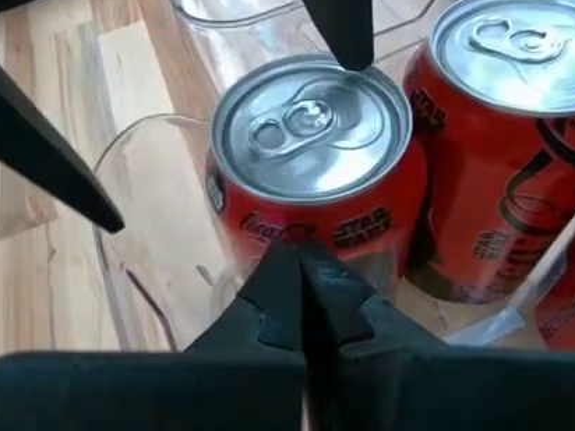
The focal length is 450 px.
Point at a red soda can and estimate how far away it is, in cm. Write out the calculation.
Pixel: (316, 165)
Endpoints: (209, 153), (424, 182)
Apparent size = √((424 - 209)² + (182 - 153)²) = 217 px
Actual size ≈ 5.9 cm
Distance = focal length · actual size / apparent size = 450 · 5.9 / 217 = 12.2 cm
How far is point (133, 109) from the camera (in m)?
0.334
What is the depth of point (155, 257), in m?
0.255
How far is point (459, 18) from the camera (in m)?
0.134
